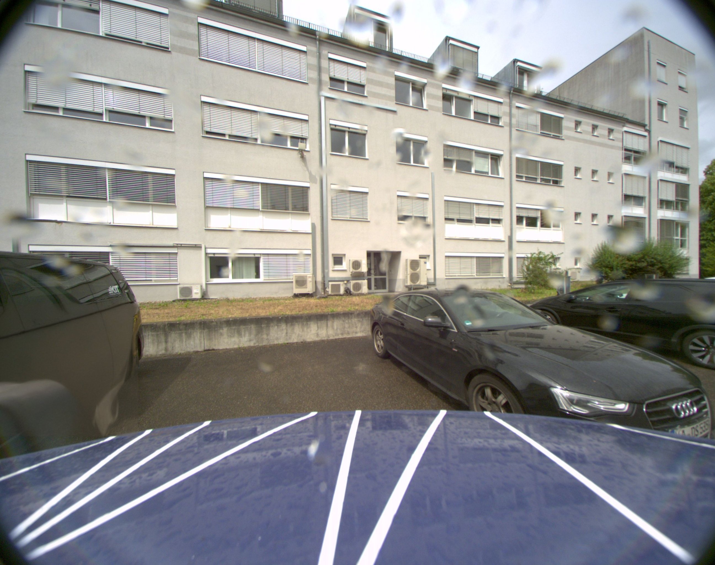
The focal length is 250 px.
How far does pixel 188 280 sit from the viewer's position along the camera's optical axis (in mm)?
9996

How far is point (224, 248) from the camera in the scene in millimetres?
10361

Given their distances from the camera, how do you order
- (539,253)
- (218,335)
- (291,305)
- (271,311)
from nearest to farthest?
(218,335) → (271,311) → (291,305) → (539,253)

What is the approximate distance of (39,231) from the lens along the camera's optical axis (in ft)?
28.1

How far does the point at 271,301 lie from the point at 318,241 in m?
3.39

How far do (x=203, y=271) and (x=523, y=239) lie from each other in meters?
17.6

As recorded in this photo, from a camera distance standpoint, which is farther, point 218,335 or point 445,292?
point 445,292

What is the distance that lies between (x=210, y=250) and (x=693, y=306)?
13.3 metres

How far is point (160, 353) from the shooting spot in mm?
5142

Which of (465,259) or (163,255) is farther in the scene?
(465,259)

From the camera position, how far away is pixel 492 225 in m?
14.9

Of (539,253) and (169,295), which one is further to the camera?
(539,253)

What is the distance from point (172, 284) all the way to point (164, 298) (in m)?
0.60

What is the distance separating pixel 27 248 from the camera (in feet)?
27.9

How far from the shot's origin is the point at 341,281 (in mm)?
11817

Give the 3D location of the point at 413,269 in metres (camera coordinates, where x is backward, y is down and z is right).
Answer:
(-12.41, -0.79, 2.72)

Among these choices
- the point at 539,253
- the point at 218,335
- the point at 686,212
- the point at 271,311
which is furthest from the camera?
the point at 686,212

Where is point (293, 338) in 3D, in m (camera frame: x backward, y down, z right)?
(-5.98, 1.27, -1.56)

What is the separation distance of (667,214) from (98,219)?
120 feet

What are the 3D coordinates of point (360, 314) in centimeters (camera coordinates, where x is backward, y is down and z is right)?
(-693, 81, 4)

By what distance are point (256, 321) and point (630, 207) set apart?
88.5ft

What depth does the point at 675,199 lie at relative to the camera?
2038 cm

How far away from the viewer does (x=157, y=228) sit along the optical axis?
9.74 meters
